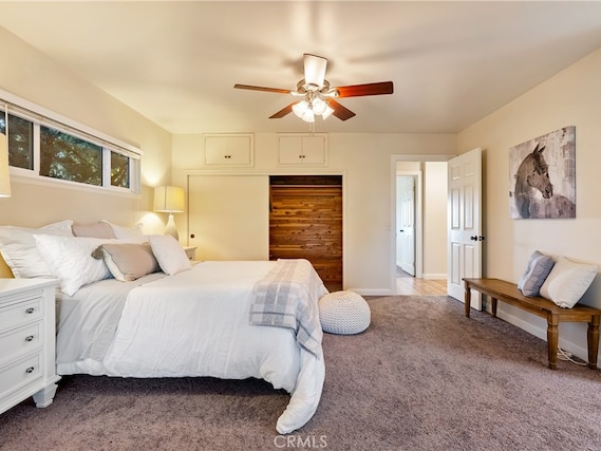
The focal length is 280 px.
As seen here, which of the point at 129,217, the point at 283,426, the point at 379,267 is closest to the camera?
the point at 283,426

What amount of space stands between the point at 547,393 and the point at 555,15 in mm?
2418

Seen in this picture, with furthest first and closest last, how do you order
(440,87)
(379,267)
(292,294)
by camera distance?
(379,267)
(440,87)
(292,294)

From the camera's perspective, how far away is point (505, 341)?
2.55 m

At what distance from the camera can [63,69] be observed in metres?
2.40

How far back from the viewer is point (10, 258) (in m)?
1.79

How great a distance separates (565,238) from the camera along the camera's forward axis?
2.40m

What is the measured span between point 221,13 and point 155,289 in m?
1.81

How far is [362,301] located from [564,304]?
1.59 metres

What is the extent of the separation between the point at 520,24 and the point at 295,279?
230cm

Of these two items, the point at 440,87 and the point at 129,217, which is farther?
the point at 129,217

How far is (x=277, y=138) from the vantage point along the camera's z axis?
4218 mm

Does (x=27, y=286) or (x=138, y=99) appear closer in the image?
(x=27, y=286)

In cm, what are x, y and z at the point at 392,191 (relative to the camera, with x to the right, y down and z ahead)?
(138, -51, 418)

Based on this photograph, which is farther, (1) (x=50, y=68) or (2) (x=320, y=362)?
(1) (x=50, y=68)

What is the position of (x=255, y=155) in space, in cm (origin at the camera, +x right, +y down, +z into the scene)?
(-69, -106, 425)

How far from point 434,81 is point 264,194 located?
2634 mm

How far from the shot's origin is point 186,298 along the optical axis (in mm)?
1779

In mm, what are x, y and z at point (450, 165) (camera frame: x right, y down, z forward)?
(2206, -883, 4067)

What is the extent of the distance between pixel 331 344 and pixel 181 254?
1581 millimetres

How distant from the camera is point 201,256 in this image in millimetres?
4380

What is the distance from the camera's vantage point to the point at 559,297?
6.98 feet

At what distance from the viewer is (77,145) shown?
2.60 meters
